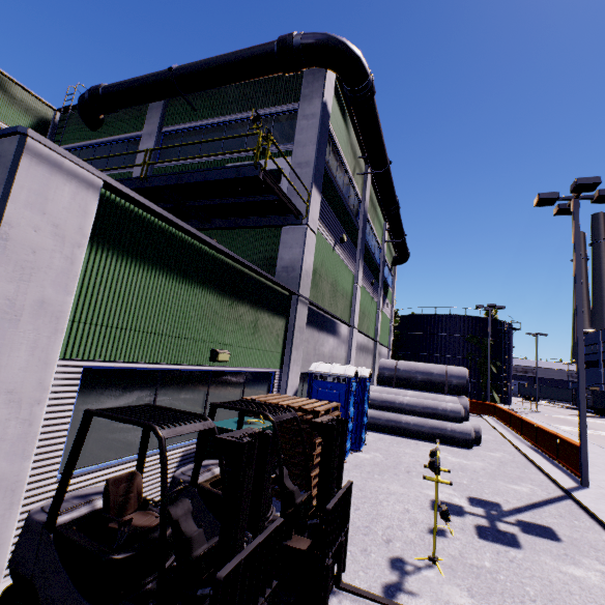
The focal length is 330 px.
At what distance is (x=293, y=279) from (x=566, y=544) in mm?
9176

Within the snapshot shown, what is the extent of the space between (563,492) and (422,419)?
20.5ft

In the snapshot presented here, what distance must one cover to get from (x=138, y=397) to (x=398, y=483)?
7145 mm

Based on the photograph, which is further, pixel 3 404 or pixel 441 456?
pixel 441 456

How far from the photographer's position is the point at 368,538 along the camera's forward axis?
5.95 metres

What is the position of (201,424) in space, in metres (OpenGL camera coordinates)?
(-1.12, -1.35, -3.74)

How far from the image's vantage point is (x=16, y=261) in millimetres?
3747

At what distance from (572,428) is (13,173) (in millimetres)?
38492

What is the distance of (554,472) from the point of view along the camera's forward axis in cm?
1136

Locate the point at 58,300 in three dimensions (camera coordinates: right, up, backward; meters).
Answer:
(-2.99, 0.02, -4.17)

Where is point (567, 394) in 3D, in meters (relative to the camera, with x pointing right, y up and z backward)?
(49.58, -17.12, -60.58)

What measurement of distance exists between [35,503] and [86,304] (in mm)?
2551

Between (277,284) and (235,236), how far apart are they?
4031 mm

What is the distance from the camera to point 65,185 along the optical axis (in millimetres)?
4178

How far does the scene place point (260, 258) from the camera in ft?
39.7

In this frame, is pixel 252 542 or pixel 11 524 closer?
pixel 252 542

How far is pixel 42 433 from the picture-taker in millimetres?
4302

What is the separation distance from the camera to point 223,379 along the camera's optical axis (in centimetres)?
797

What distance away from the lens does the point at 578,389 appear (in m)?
10.6

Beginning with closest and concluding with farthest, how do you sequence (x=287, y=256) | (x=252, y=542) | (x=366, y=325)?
(x=252, y=542) < (x=287, y=256) < (x=366, y=325)

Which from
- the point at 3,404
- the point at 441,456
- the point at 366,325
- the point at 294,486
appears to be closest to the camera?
the point at 3,404

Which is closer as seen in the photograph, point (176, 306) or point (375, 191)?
point (176, 306)

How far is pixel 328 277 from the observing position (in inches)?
572
